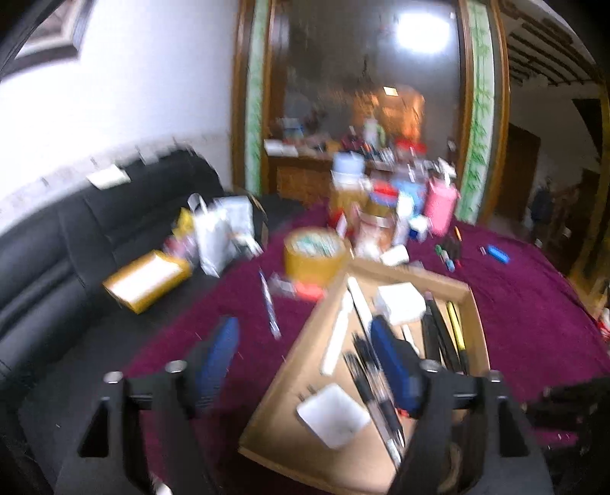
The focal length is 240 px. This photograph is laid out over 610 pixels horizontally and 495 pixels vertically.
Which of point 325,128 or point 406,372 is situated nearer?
point 406,372

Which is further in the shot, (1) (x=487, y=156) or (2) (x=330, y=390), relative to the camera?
(1) (x=487, y=156)

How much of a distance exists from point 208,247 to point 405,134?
4.209ft

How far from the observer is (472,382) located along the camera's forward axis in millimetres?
60

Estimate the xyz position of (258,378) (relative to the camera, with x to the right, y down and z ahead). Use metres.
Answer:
(-0.046, 0.127, 0.215)

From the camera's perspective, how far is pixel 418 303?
27.8cm

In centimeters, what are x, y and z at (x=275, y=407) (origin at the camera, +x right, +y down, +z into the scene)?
(-2.5, 13.7, 17.9)

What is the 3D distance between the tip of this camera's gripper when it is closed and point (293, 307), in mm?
187

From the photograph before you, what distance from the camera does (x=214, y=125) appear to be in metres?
1.464

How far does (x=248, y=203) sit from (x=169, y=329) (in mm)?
940

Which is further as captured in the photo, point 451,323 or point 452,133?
point 452,133

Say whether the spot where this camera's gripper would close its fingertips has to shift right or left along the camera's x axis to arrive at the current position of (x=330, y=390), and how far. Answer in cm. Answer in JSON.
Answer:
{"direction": "right", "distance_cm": 2.4}

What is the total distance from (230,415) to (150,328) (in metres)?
0.631

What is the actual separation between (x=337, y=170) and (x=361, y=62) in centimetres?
118.6

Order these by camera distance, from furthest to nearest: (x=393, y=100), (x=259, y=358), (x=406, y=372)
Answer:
(x=393, y=100) > (x=259, y=358) > (x=406, y=372)

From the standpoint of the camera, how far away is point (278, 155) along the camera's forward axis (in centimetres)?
138.8

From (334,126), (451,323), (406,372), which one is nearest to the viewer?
(406,372)

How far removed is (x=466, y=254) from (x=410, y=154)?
0.938ft

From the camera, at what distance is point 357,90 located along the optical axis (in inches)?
45.86

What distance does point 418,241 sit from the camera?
0.522 meters

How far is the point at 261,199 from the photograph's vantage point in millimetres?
1423

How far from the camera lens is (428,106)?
105.4 centimetres

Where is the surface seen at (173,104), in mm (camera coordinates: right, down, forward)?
(-812, -947, 1072)

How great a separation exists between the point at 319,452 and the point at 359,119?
61.61 inches

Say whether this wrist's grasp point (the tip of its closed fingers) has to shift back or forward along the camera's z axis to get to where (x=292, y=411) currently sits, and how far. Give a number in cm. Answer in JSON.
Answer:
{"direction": "forward", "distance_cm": 5.3}

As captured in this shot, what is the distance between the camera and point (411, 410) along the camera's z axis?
6.2cm

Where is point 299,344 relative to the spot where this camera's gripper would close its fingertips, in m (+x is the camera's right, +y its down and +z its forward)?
(-0.004, 0.051, 0.084)
